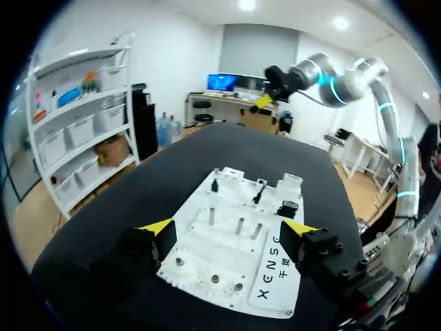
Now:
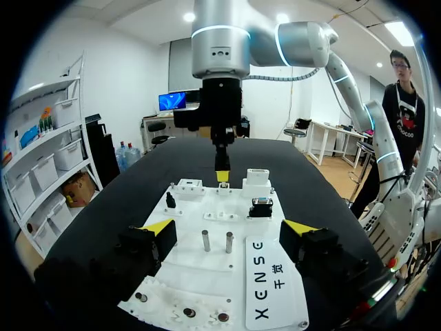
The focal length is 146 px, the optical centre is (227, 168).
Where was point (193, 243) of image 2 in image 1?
[227, 225]
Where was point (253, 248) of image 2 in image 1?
[272, 241]
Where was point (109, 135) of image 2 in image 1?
[153, 105]
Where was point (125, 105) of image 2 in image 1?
[172, 79]
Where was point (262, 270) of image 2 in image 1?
[274, 260]
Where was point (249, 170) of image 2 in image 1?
[286, 174]
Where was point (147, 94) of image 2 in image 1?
[196, 72]
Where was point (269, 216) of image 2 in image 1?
[292, 218]
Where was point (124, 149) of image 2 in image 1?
[165, 120]
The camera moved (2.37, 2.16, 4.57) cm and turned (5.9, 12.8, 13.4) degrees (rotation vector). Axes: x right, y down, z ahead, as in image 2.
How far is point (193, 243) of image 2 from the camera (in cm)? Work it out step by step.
In image 1: (227, 225)
Lens distortion: too large to triangulate
Depth ≈ 19.1 cm
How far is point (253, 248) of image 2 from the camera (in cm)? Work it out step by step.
In image 1: (272, 241)
Lens distortion: too large to triangulate
Depth ≈ 18.6 cm
